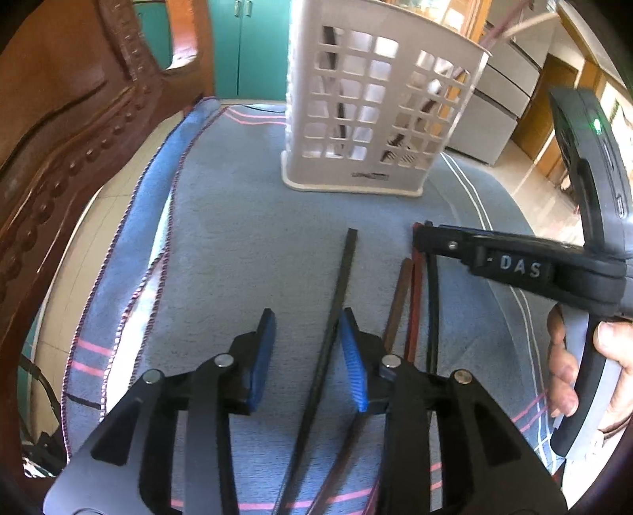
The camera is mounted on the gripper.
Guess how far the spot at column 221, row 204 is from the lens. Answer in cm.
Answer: 16.8cm from the camera.
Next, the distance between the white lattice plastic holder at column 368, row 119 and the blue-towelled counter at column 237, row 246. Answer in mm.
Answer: Around 129mm, point to point.
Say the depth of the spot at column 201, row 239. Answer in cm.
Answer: Roughly 15.1cm from the viewpoint.
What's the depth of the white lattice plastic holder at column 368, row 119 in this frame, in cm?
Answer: It's roughly 15.5cm from the lens.
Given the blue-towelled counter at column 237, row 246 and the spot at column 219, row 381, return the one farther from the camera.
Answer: The blue-towelled counter at column 237, row 246, it's more distant.
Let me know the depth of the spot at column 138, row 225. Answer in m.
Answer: About 0.147m.
